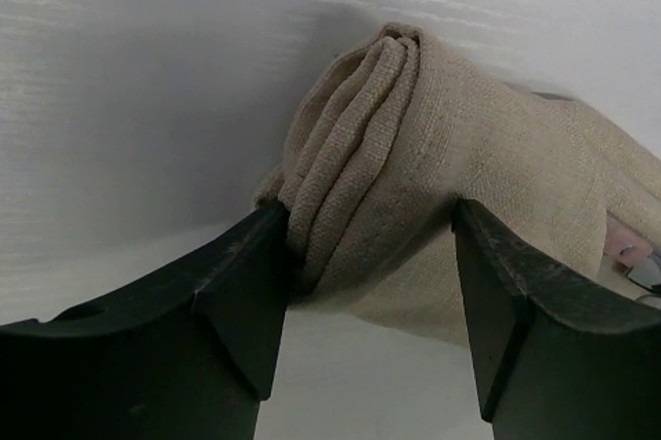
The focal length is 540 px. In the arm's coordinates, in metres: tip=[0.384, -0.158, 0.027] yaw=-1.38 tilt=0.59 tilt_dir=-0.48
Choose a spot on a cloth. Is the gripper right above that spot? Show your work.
Cloth: at (403, 130)
Spot straight below the gripper: (375, 207)
Gap right in the image ≈ 0.004 m
Gap up in the image ≈ 0.027 m
Image right, in the arm's axes = (cos(yaw), sin(yaw)) = (cos(-1.38), sin(-1.38)) = (0.190, -0.982)
Image up, in the arm's axes = (-sin(yaw), cos(yaw)) = (0.982, 0.190)
Move = gap right × image right + gap up × image up = 0.004 × (0.190, -0.982) + 0.027 × (0.982, 0.190) = (0.027, 0.001) m
Goal = tip + move = (0.384, -0.158) + (0.027, 0.001) = (0.411, -0.157) m
Length of the move = √(0.027² + 0.001²) = 0.027 m
Lined up (within 0.02 m)? 0.027 ≥ 0.02, so no
